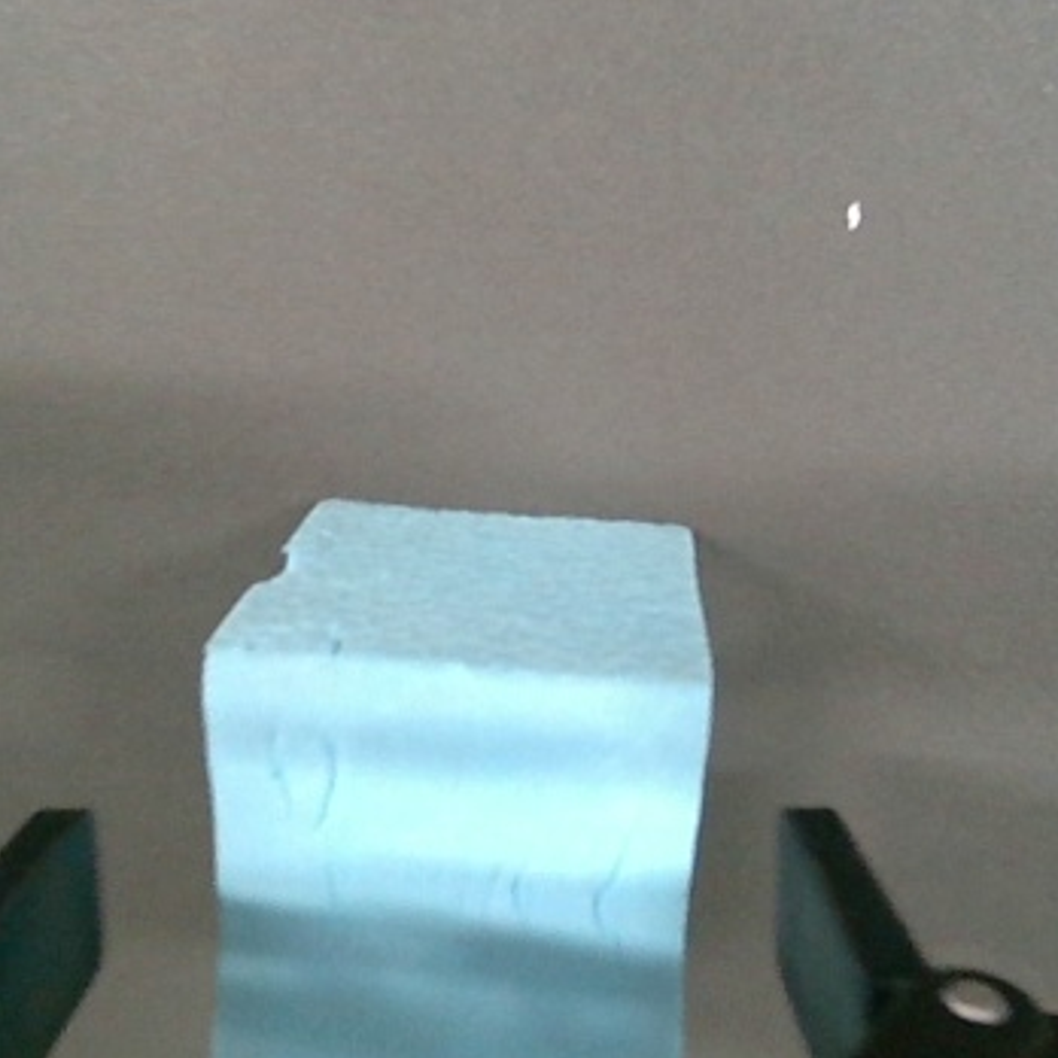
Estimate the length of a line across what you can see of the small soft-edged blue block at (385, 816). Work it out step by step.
True span: about 5.3 cm
Edge pixels: (212, 803), (694, 841)
Span in the image = sqrt((694 - 212)^2 + (841 - 803)^2) = 483 px
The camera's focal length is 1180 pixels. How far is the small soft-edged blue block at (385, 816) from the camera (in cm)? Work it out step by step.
Depth = focal length * true span / span in the image = 1180 * 5.3 / 483 = 12.9 cm
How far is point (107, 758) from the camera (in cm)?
19.9
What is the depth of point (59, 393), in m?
0.185
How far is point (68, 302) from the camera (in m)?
0.182
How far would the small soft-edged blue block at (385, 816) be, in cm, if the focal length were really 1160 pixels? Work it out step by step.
Depth = focal length * true span / span in the image = 1160 * 5.3 / 483 = 12.7 cm
